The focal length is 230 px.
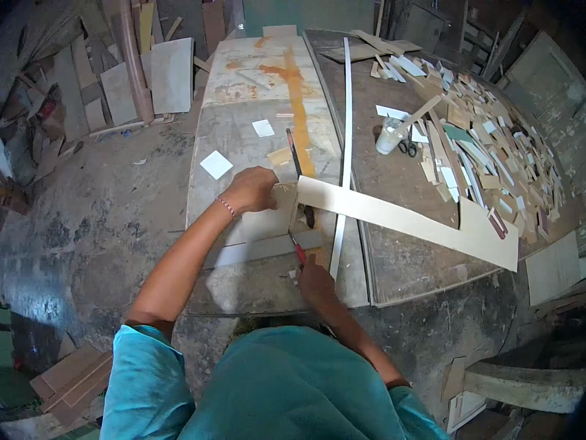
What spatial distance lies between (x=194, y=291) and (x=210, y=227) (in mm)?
283

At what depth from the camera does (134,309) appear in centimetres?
21.4

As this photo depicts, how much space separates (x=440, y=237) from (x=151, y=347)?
63.5cm

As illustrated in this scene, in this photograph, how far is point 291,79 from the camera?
28.34 inches

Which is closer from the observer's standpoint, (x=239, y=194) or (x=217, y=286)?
(x=239, y=194)

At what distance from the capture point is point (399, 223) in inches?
19.90

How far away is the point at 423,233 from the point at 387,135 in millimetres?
263

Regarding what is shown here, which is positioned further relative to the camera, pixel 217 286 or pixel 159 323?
pixel 217 286

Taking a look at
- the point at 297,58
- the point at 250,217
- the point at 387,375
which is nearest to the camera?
the point at 387,375

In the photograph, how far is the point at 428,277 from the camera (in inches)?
18.23

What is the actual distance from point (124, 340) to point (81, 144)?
257.8 cm

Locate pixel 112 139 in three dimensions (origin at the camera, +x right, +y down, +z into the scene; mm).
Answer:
(-1645, -764, 1474)

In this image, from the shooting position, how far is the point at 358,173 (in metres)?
0.54

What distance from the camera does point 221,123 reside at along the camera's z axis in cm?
63.9

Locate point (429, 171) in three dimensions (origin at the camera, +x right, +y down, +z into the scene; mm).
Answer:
(400, -144, 561)

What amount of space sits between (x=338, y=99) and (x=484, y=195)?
58.9 centimetres

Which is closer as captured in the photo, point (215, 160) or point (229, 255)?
point (229, 255)

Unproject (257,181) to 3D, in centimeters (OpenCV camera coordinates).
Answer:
(-5.2, -5.7, 32.6)

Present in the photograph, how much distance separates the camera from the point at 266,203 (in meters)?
0.35

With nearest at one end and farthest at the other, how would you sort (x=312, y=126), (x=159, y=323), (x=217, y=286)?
(x=159, y=323) < (x=217, y=286) < (x=312, y=126)

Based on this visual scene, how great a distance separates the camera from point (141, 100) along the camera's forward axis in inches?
55.18

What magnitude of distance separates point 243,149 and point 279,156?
4.20 inches

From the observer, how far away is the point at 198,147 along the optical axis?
0.60m
